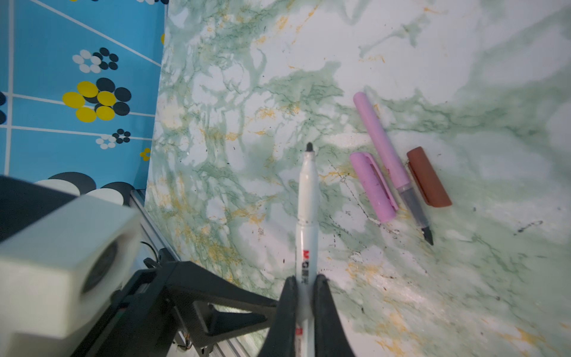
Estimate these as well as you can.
Next, the distance between the pink cap at (372, 185) and the patterned blue wall at (77, 92). No need to be exact. Spell it out.
Fifty-six centimetres.
Where along the depth axis is the brown cap at (428, 176), counting from the camera? No need to be exact. Spell it out.
Fourteen centimetres.
The uncapped pink pen at (380, 139) is how far from the brown cap at (428, 176)? No need to be exact. Spell it out.
Four centimetres.
